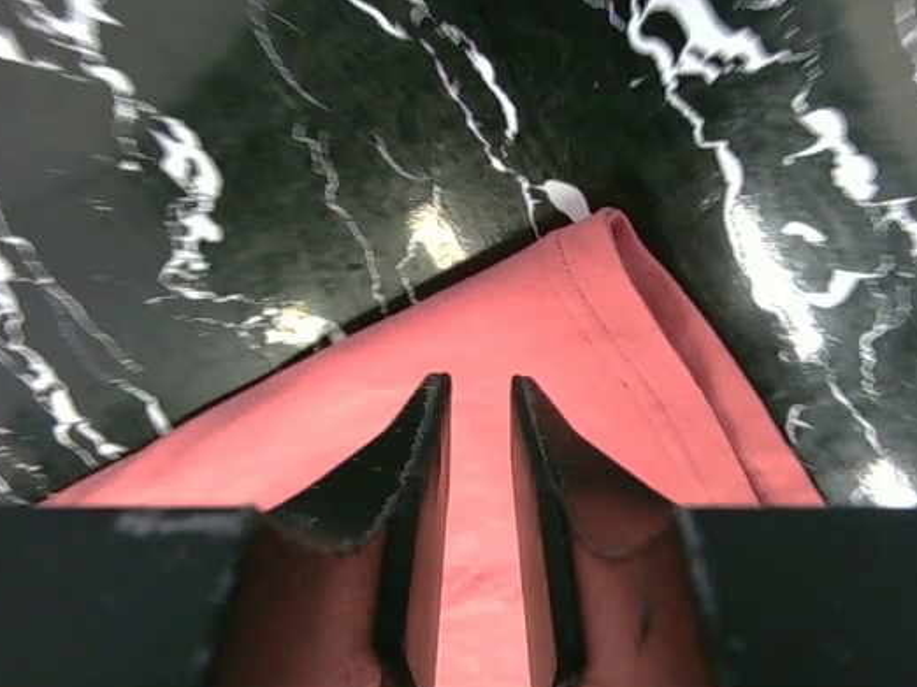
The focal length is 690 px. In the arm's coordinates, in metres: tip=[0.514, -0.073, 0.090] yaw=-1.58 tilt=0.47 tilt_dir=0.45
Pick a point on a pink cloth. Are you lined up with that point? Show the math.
Pink cloth: pixel (578, 313)
Spot straight below the gripper: (528, 272)
Error right in the picture ≈ 0.015 m
Error up in the picture ≈ -0.013 m
Picture right, in the arm's axes = (cos(yaw), sin(yaw)) = (cos(-1.58), sin(-1.58)) = (-0.009, -1.000)
Picture up, in the arm's axes = (-sin(yaw), cos(yaw)) = (1.000, -0.009)
Move = error right × picture right + error up × picture up = 0.015 × (-0.009, -1.000) + (-0.013) × (1.000, -0.009) = (-0.013, -0.015) m
New position = tip + move = (0.514, -0.073) + (-0.013, -0.015) = (0.501, -0.088) m
Length of the move = √((-0.013)² + (-0.015)²) = 0.01985 m
Lined up (within 0.02 m)? 0.01985 < 0.02, so yes
